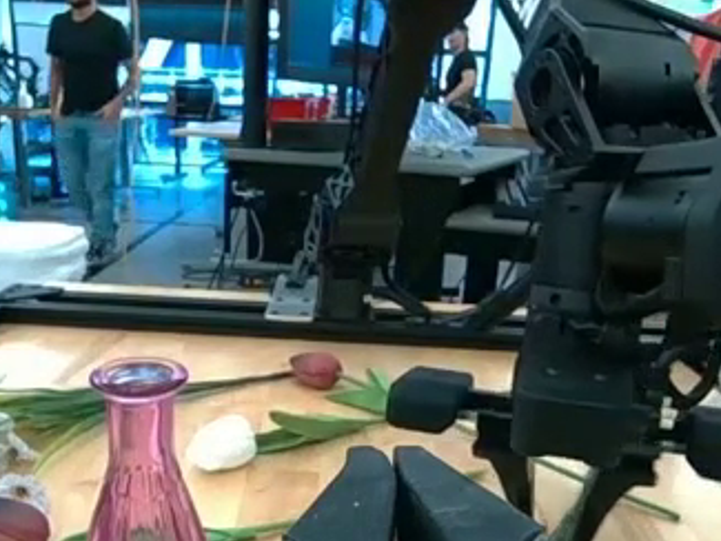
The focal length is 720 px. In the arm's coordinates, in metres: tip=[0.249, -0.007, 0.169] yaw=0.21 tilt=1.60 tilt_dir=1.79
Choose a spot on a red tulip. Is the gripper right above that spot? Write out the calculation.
Red tulip: at (9, 524)
Going straight down, the gripper lands: below the picture
Error right in the picture ≈ -0.165 m
Error up in the picture ≈ 0.223 m
Picture right, in the arm's axes = (cos(yaw), sin(yaw)) = (cos(0.21), sin(0.21)) = (0.978, 0.208)
Picture up, in the arm's axes = (-sin(yaw), cos(yaw)) = (-0.208, 0.978)
Move = error right × picture right + error up × picture up = -0.165 × (0.978, 0.208) + 0.223 × (-0.208, 0.978) = (-0.208, 0.184) m
Target = tip + move = (0.249, -0.007) + (-0.208, 0.184) = (0.041, 0.177) m
Distance to move = √((-0.208)² + 0.184²) = 0.278 m
Lined up (within 0.02 m)? 0.278 ≥ 0.02, so no
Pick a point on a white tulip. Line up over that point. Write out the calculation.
White tulip: at (220, 448)
Going straight down, the gripper lands: below the picture
Error right in the picture ≈ -0.074 m
Error up in the picture ≈ 0.340 m
Picture right, in the arm's axes = (cos(yaw), sin(yaw)) = (cos(0.21), sin(0.21)) = (0.978, 0.208)
Picture up, in the arm's axes = (-sin(yaw), cos(yaw)) = (-0.208, 0.978)
Move = error right × picture right + error up × picture up = -0.074 × (0.978, 0.208) + 0.340 × (-0.208, 0.978) = (-0.143, 0.317) m
Target = tip + move = (0.249, -0.007) + (-0.143, 0.317) = (0.106, 0.310) m
Distance to move = √((-0.143)² + 0.317²) = 0.348 m
Already lined up (within 0.02 m)? 0.348 ≥ 0.02, so no
